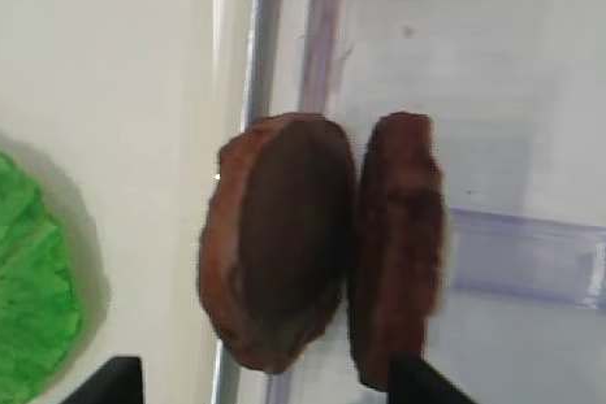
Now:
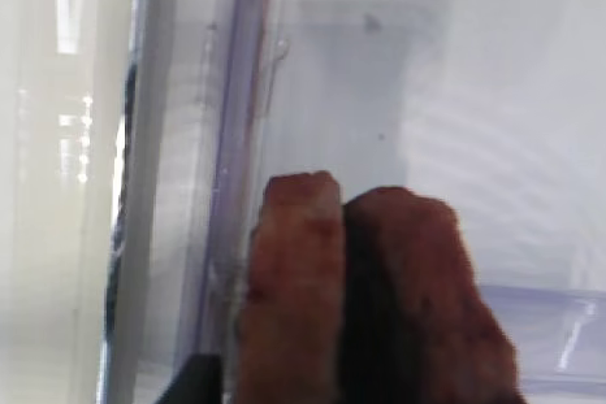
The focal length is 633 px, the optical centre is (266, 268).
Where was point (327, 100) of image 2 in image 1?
[377, 81]
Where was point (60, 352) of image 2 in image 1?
hidden
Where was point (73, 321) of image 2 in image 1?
hidden
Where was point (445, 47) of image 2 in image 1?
[460, 43]
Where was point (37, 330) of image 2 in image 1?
[188, 228]
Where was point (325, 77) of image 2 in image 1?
[376, 65]
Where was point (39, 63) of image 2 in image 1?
[201, 62]
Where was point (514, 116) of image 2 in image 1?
[515, 89]
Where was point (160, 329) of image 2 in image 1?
hidden
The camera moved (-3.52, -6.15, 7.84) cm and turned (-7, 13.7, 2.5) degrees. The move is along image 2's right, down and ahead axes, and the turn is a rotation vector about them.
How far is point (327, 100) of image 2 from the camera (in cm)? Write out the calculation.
Match in image 1: (377, 81)
Lens distortion: small
With the camera's turn undone = (377, 81) rotated by (7, -13.7, -2.5) degrees = (216, -6)
Shift in x = 216 - 327 = -111 px
Pixels from centre = 216 - 266 = -50 px
Depth = (focal length · move right - pixels from centre · move ahead) / shift = (633 · (-3.52) - (-50) · 7.84) / (-111) = (-2228.16 - (-392)) / (-111) = -1836.16 / (-111) = 16.5 cm
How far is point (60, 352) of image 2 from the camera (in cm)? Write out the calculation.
Match in image 1: hidden, so can't triangulate
Estimated depth ≈ 16.9 cm
